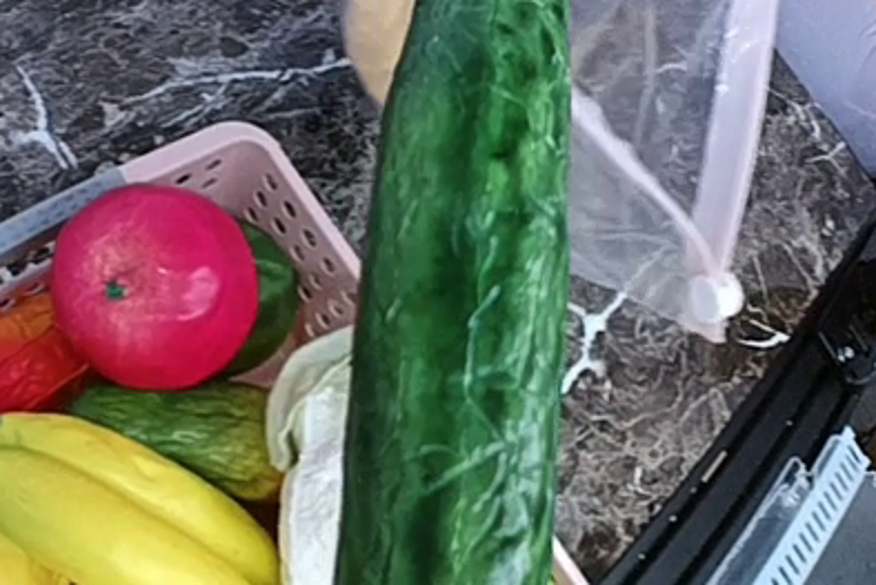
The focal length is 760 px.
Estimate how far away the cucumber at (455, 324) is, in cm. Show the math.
Physical size ≈ 2.6 cm
Edge pixels: (360, 318), (566, 333)
Apparent size = √((566 - 360)² + (333 - 318)²) = 207 px
Distance = focal length × physical size / apparent size = 760 × 2.6 / 207 = 9.5 cm
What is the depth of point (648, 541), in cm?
41.2
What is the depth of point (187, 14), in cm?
42.2
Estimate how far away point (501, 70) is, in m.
0.10
